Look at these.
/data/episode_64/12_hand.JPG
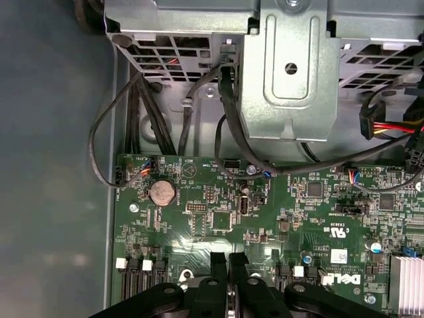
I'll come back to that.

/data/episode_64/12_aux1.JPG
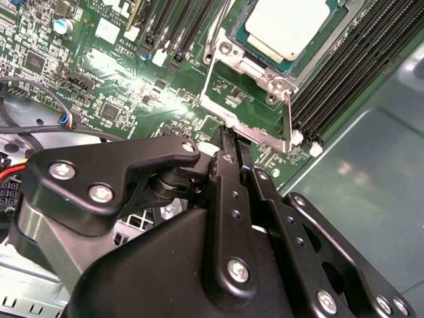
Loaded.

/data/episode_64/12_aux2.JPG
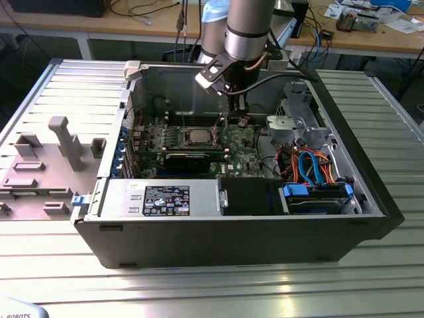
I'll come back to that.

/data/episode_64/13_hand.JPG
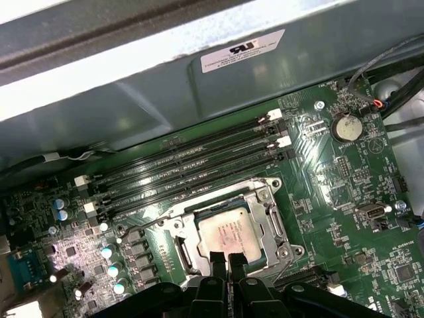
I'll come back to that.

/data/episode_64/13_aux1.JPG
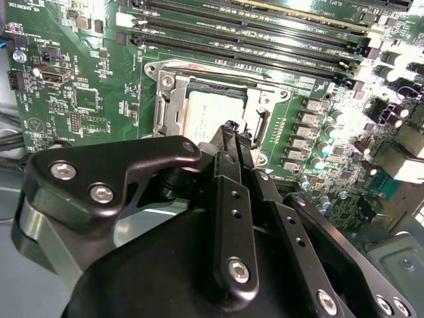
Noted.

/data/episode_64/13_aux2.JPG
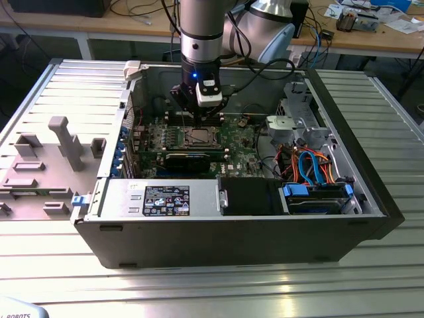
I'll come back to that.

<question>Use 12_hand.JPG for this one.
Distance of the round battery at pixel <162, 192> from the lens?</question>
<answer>~20.8 cm.</answer>
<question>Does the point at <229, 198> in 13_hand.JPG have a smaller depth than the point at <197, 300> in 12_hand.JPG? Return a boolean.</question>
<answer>False</answer>
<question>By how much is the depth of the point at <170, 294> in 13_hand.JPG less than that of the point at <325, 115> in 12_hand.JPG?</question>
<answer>3.1 cm.</answer>
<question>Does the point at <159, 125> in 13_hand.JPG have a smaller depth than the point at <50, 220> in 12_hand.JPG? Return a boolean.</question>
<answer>False</answer>
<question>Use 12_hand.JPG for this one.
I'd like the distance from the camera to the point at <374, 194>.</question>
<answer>~20.9 cm.</answer>
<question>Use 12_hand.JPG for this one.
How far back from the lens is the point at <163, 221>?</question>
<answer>~21.5 cm.</answer>
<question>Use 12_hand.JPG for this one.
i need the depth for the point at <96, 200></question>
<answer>~19.0 cm.</answer>
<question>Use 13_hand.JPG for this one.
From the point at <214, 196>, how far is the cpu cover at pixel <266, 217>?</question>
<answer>~4.2 cm.</answer>
